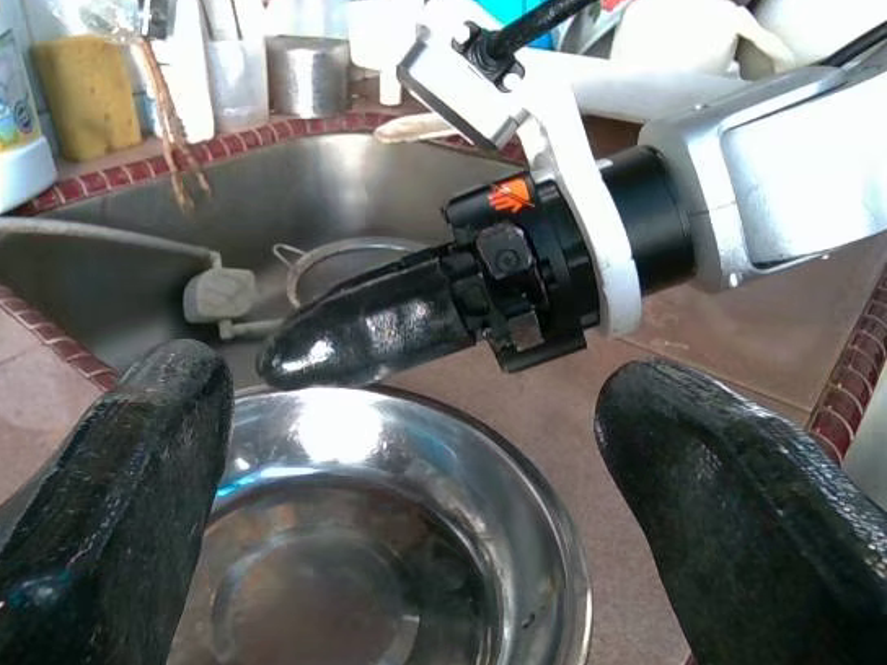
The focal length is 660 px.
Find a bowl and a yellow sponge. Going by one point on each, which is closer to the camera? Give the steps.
Bowl: at (392, 571), depth: about 20.0 cm
Yellow sponge: at (80, 70), depth: about 50.9 cm
Comparison: 20.0 < 50.9
Answer: bowl
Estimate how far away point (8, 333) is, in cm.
31.8
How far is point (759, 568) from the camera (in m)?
0.067
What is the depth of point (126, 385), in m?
0.082
